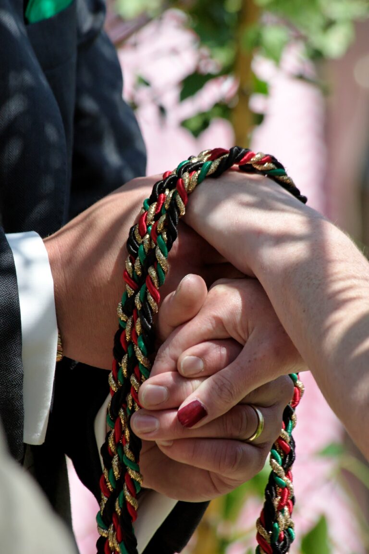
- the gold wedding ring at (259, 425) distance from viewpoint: 0.606 m
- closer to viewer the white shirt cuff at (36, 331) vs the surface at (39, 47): the white shirt cuff at (36, 331)
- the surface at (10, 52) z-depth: 0.676 m
